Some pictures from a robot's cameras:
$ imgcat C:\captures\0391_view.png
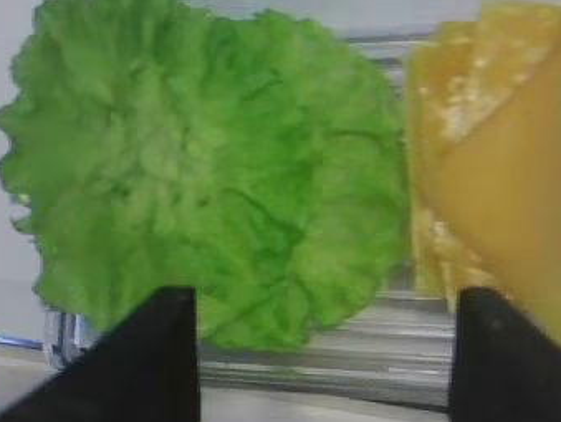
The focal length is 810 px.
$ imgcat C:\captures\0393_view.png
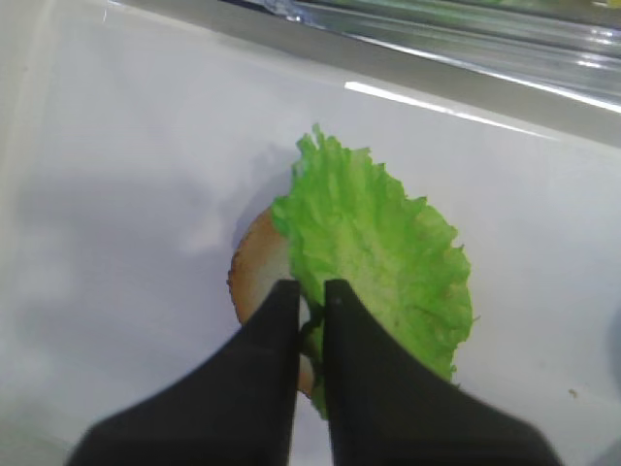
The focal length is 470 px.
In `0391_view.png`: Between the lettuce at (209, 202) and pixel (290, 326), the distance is 4.8 centimetres.
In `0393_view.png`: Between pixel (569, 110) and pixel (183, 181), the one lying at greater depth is pixel (183, 181).
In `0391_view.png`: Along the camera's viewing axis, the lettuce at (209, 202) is 26.6 centimetres out.
